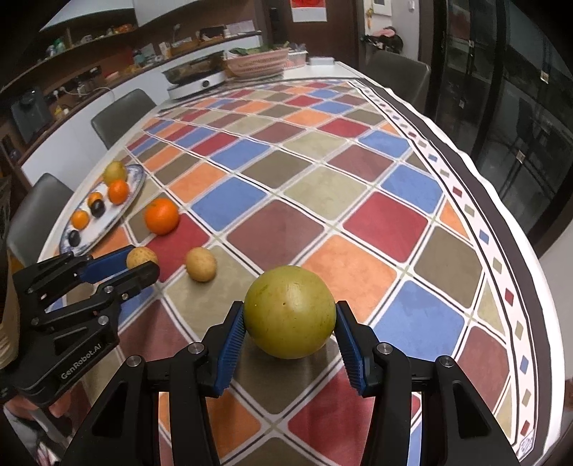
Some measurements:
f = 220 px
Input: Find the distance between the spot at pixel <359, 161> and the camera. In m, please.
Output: 0.254
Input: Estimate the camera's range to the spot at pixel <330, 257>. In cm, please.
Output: 17.9
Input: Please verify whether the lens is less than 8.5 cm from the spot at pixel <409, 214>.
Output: no
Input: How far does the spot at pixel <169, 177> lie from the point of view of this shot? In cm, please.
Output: 28.4
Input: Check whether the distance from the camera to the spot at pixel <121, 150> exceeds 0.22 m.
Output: yes
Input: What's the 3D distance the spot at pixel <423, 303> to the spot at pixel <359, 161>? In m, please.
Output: 0.187
